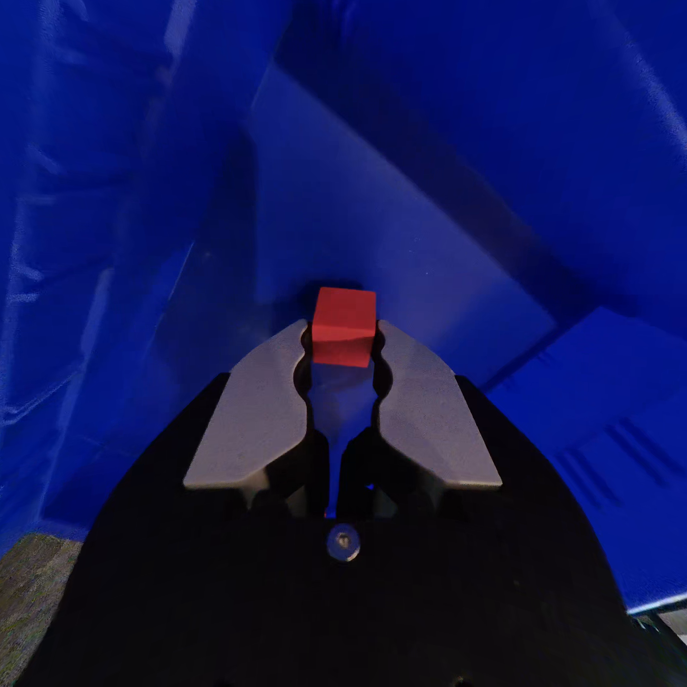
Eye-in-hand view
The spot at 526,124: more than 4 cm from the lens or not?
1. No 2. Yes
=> 2
